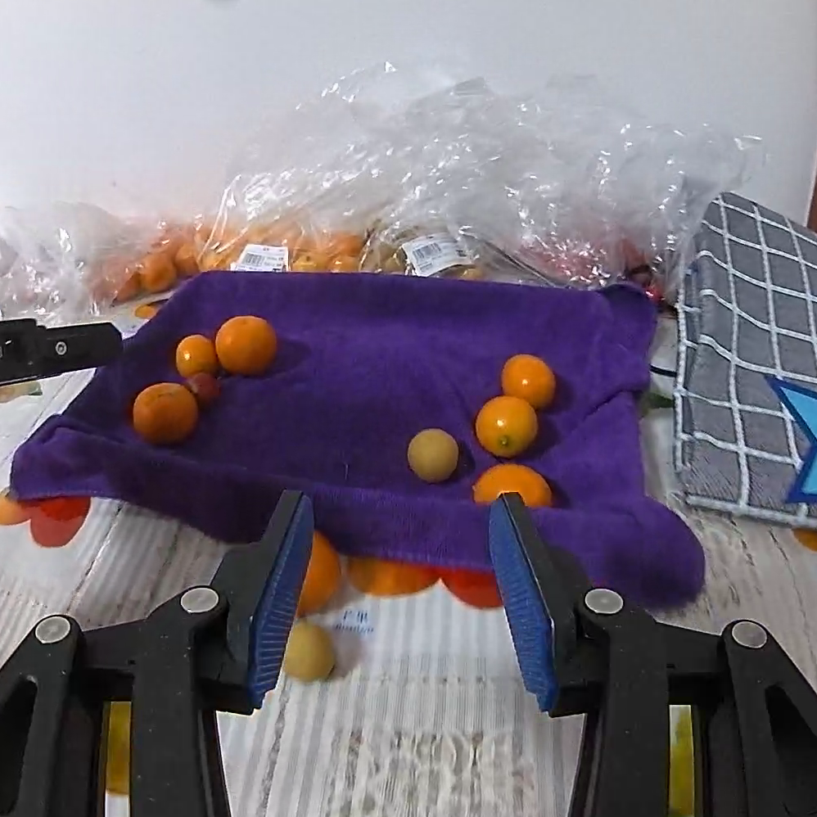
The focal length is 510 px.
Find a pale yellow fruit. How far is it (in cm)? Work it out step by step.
Location: (434, 453)
Opposite edges: (415, 436), (452, 473)
Size in the image = sqrt((452 - 415)^2 + (473 - 436)^2) = 52 px
Real size ≈ 2.7 cm
Distance from the camera = focal length * real size / size in the image = 510 * 2.7 / 52 = 26.5 cm
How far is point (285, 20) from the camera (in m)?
0.412
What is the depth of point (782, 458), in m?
0.227
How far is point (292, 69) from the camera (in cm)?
44.5
